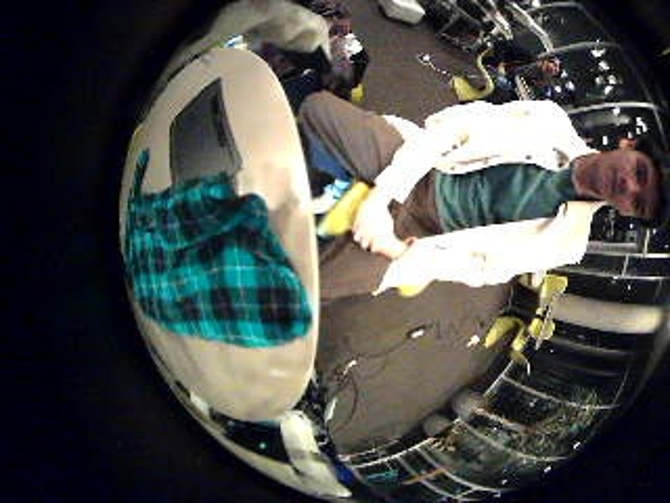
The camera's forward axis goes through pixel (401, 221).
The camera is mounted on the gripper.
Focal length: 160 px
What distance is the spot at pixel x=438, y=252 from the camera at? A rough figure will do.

17 inches

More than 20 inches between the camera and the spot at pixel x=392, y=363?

Yep

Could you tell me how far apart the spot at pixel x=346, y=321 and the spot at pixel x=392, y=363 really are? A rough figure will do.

26 inches

